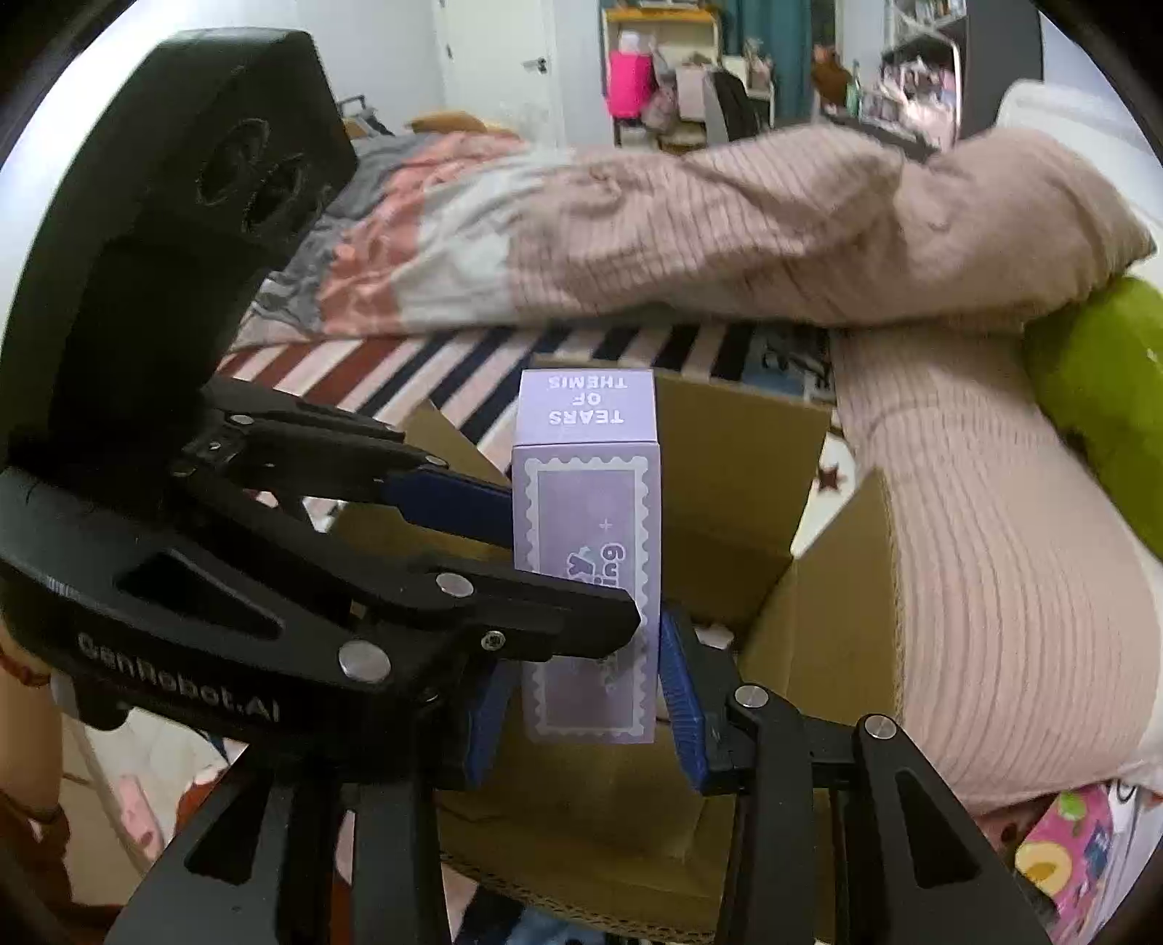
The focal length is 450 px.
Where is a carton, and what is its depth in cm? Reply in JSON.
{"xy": [589, 553], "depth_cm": 11.1}
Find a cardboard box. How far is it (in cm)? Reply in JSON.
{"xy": [822, 633], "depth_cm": 13.8}
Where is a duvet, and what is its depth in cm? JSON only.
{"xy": [727, 225], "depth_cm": 33.9}
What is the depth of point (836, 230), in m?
0.278
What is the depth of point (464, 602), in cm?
7.3
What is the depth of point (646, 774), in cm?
21.9
